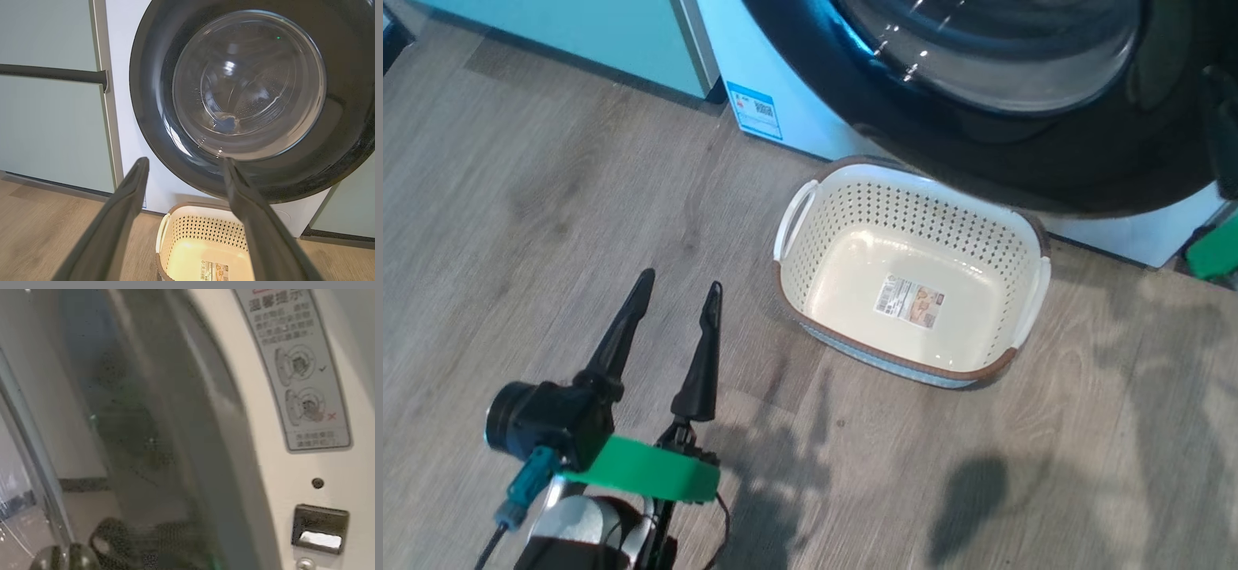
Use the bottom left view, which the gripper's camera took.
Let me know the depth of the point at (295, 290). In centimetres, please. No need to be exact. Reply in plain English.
Approximately 18 centimetres.

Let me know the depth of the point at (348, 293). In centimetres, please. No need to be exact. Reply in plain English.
Approximately 17 centimetres.

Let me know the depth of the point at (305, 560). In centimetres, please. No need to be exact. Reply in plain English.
Approximately 22 centimetres.

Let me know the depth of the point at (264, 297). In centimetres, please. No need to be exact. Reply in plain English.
Approximately 19 centimetres.

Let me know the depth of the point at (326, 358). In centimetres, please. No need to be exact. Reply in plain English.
Approximately 19 centimetres.

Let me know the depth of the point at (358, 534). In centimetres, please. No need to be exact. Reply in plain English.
Approximately 20 centimetres.

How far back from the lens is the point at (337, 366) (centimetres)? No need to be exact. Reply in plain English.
19 centimetres, roughly.

